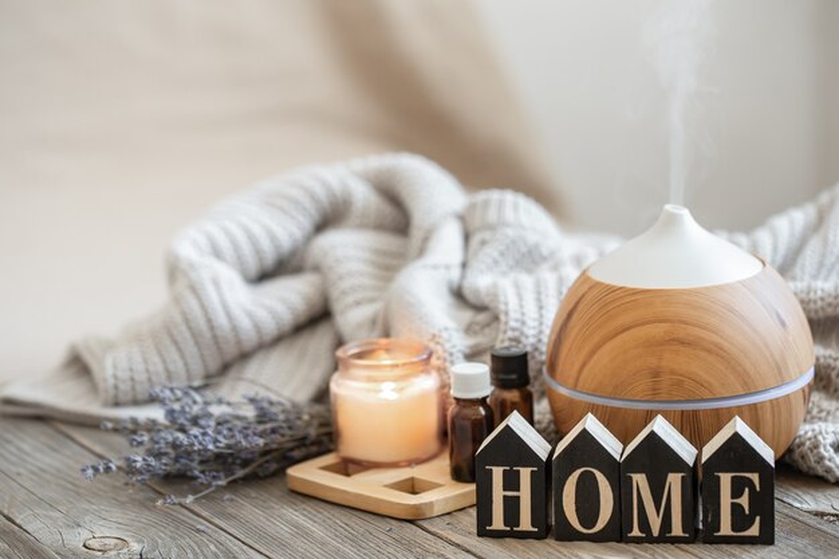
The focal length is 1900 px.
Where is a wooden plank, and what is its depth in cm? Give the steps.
Pixel: (383, 487)
Edges: (286, 476), (473, 495)
Apparent span = √((473 - 286)² + (495 - 476)²) = 188 px
True span ≈ 11.4 cm
Distance from the camera = focal length · true span / apparent span = 1900 · 11.4 / 188 = 115.2 cm
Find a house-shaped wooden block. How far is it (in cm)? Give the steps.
Pixel: (658, 485)
Edges: (657, 540), (660, 416)
Apparent span = √((660 - 657)² + (540 - 416)²) = 124 px
True span ≈ 6.8 cm
Distance from the camera = focal length · true span / apparent span = 1900 · 6.8 / 124 = 104.2 cm
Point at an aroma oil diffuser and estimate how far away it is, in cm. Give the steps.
Pixel: (680, 339)
Edges: (551, 329), (811, 353)
Apparent span = √((811 - 551)² + (353 - 329)²) = 261 px
True span ≈ 14.8 cm
Distance from the camera = focal length · true span / apparent span = 1900 · 14.8 / 261 = 107.7 cm
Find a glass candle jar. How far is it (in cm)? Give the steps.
Pixel: (386, 402)
Edges: (375, 339), (396, 464)
Apparent span = √((396 - 375)² + (464 - 339)²) = 127 px
True span ≈ 7.8 cm
Distance from the camera = focal length · true span / apparent span = 1900 · 7.8 / 127 = 116.7 cm
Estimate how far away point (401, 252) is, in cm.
139.6
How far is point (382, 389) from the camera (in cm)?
116.9
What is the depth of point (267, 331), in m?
1.331
